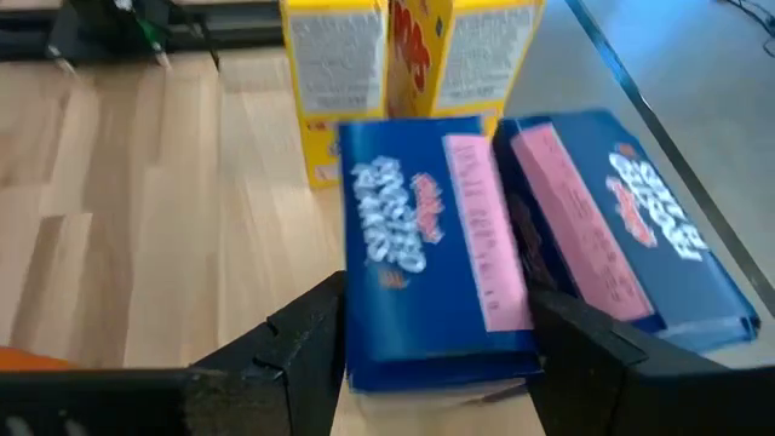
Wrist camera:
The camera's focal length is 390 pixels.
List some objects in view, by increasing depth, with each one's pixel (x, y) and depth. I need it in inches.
- yellow box: [337, 49], 6.0 in
- yellow box: [448, 57], 6.4 in
- orange object: [10, 359], 9.0 in

